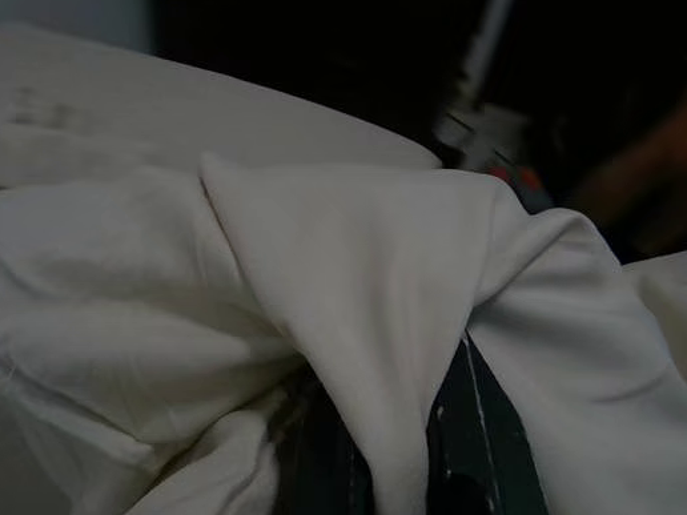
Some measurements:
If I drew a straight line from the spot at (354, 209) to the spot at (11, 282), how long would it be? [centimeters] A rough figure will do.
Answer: It comes to 7 centimeters.
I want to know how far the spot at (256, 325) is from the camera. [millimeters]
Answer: Depth: 97 millimeters.
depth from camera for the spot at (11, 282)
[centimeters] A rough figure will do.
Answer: It's about 12 centimeters away.
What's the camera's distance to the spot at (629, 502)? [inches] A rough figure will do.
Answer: It's 4 inches away.
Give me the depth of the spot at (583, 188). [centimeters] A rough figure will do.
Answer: Estimated at 93 centimeters.
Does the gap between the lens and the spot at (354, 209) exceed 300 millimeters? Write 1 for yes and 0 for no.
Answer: 0
